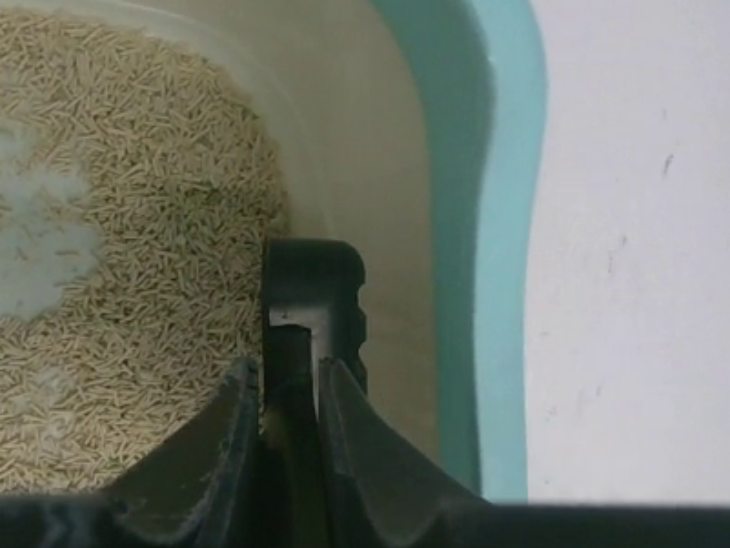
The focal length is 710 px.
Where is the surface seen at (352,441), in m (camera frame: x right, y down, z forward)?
(-0.002, 0.023, 0.097)

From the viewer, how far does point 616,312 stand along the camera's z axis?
0.38 m

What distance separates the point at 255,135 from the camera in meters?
0.28

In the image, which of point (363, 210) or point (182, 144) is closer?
point (363, 210)

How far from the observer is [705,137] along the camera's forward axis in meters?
0.40

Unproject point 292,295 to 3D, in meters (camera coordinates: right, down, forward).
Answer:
(-0.019, 0.006, 0.178)

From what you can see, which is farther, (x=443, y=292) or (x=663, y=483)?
(x=663, y=483)

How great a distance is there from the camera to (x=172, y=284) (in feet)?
0.87

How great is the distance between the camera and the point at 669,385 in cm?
40.2

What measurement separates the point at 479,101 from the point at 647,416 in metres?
0.31

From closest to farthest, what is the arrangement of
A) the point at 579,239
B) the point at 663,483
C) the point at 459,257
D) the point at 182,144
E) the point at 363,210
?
1. the point at 459,257
2. the point at 363,210
3. the point at 182,144
4. the point at 579,239
5. the point at 663,483

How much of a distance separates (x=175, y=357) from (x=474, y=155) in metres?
0.16

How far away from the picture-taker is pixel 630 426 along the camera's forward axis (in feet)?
1.28

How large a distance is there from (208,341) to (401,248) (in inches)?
3.92

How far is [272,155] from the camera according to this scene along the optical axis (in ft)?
0.93

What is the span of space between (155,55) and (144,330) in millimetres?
103

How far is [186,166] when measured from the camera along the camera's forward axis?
10.45 inches

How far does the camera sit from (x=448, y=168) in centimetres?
16.9

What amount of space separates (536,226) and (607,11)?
0.11m

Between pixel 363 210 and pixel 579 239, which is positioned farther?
pixel 579 239

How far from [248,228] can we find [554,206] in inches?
6.30

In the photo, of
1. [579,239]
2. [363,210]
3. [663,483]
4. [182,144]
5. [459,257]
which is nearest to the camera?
[459,257]

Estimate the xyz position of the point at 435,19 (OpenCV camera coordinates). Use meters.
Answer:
(0.014, -0.051, 0.144)
